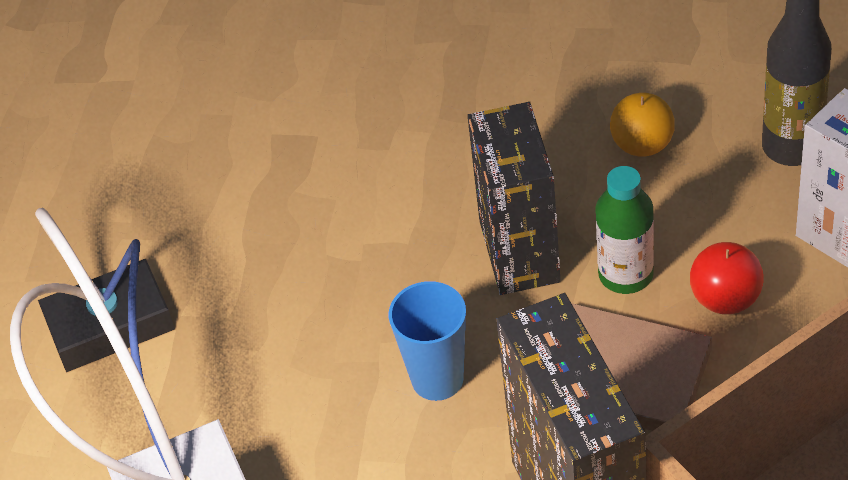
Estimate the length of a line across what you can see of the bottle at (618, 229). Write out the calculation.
Physical span ≈ 5.2 cm
Edge pixels: (596, 229), (653, 229)
Span in pixels = 653 - 596 = 57 px
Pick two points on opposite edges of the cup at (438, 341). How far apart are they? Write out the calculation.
Physical span ≈ 6.1 cm
Edge pixels: (396, 341), (464, 341)
Span in pixels = 464 - 396 = 68 px
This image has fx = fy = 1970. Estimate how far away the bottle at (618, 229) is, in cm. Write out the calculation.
Depth = focal length × physical span / span in pixels = 1970 × 5.2 / 57 = 179.7 cm
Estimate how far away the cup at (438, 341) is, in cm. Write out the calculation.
Depth = focal length × physical span / span in pixels = 1970 × 6.1 / 68 = 176.7 cm
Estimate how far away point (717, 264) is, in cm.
180.4
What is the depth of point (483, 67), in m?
2.073
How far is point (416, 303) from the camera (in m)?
1.782
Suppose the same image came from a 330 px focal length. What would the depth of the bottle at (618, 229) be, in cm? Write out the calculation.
Depth = focal length × physical span / span in pixels = 330 × 5.2 / 57 = 30.1 cm
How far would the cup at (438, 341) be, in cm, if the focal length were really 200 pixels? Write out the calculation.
Depth = focal length × physical span / span in pixels = 200 × 6.1 / 68 = 17.9 cm
